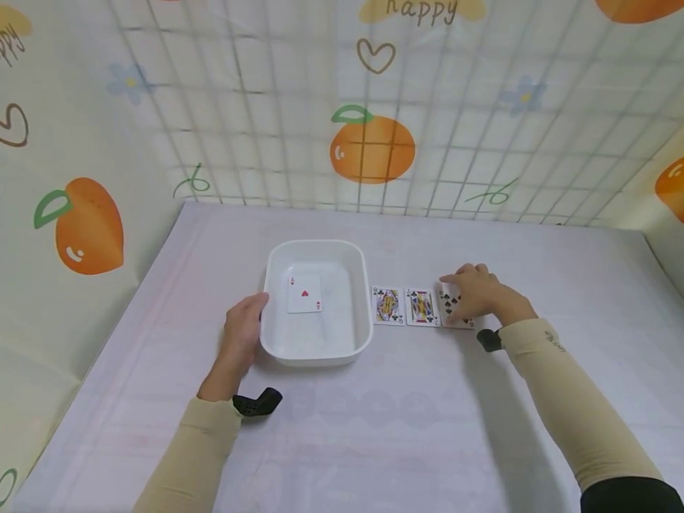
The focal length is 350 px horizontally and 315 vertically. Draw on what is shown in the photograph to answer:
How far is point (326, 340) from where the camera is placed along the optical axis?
0.563 metres

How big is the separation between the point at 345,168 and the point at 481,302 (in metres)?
0.377

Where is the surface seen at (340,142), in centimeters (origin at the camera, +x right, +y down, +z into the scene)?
(-0.3, -22.7, 63.7)

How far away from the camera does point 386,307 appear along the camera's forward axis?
611mm

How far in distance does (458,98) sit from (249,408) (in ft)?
1.909

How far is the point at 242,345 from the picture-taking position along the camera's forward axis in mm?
481

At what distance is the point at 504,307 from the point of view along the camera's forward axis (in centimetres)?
46.8

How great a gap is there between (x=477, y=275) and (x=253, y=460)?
425 millimetres

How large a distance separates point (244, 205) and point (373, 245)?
31.8 cm

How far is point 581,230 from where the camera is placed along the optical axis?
2.497ft

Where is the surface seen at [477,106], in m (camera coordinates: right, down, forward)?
(0.218, -0.267, 0.558)

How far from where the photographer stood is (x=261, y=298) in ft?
1.769

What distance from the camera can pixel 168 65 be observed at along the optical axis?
557mm

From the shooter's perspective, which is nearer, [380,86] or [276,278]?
[380,86]

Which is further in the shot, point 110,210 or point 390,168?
point 390,168

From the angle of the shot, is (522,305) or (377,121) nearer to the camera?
(522,305)

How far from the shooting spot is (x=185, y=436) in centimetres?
41.3

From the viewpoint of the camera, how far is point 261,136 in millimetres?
657

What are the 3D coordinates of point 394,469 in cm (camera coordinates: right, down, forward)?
(6.6, 29.6, 44.0)

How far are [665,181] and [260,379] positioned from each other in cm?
82.8

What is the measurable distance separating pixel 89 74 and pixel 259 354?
51.6 cm
